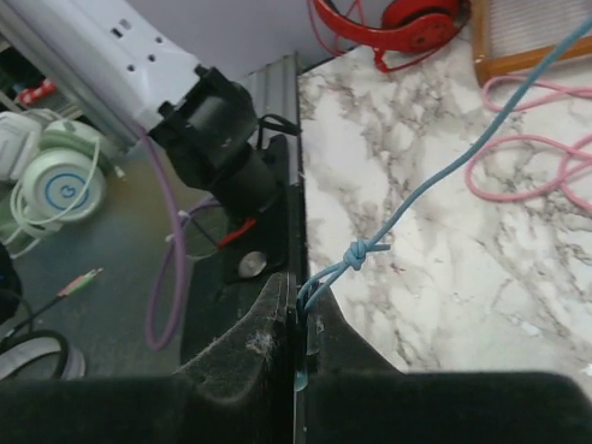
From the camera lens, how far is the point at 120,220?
63.6 cm

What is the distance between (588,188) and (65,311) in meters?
0.551

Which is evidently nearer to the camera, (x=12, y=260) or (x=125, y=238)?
(x=125, y=238)

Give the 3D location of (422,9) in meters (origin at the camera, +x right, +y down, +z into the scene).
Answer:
(0.134, -0.224, 0.490)

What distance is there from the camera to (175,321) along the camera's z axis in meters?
0.444

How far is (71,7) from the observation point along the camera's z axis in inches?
14.01

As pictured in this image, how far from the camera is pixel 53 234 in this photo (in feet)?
2.279

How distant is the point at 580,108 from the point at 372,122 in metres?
0.203

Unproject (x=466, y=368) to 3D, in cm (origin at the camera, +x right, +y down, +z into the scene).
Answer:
(11.1, 9.6, 29.8)

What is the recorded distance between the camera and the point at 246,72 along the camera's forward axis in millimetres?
729

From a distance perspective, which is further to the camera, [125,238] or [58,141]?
[58,141]

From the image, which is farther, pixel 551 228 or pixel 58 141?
pixel 58 141

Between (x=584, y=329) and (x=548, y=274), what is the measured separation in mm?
45

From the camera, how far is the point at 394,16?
0.502 meters

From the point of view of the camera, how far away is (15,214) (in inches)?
25.42

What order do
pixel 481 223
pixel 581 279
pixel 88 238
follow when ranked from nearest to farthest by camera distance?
1. pixel 581 279
2. pixel 481 223
3. pixel 88 238

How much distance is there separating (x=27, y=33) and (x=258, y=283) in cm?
42.5

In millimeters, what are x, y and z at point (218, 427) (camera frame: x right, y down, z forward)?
(-8, 21, 48)

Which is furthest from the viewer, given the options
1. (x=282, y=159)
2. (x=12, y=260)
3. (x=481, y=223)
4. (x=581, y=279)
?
(x=12, y=260)

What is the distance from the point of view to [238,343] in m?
0.094

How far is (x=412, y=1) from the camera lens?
1.600 ft

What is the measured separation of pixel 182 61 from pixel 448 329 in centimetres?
29.5

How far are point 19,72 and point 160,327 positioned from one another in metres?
2.456
